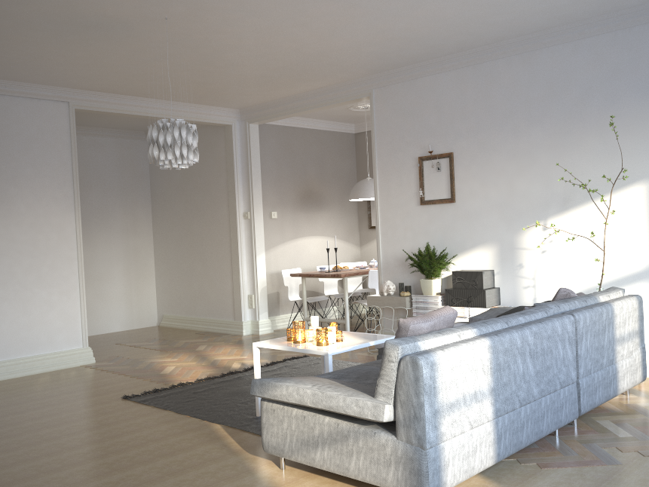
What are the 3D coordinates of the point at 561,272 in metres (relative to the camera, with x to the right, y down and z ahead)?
(1.97, 0.24, 5.54)

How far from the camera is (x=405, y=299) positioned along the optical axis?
6302 mm

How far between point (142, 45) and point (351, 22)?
5.57 ft

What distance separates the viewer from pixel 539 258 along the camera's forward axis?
18.6ft

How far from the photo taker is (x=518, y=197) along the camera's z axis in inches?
227

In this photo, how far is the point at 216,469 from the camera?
3537 millimetres

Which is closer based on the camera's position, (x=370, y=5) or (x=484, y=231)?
(x=370, y=5)

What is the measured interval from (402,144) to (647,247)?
2.52m

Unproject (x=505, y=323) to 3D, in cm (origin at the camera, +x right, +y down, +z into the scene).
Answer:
(94, 41, 344)

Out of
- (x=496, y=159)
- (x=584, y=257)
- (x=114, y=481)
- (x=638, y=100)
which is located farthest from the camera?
(x=496, y=159)

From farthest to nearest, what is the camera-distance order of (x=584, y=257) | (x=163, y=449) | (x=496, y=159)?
(x=496, y=159) > (x=584, y=257) > (x=163, y=449)

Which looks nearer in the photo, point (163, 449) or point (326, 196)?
point (163, 449)

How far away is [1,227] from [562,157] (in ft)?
16.7

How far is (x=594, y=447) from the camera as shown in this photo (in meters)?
3.55

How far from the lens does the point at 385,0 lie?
457 centimetres

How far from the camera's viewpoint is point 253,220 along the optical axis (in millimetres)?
8308

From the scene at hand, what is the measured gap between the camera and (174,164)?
467 centimetres

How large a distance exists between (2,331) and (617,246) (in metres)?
5.49

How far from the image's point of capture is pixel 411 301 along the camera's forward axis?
6370mm

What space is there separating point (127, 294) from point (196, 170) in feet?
6.72

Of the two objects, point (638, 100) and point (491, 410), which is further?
point (638, 100)

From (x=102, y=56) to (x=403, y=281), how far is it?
346cm

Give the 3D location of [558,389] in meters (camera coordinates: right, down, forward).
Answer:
(1.27, 0.79, 3.61)
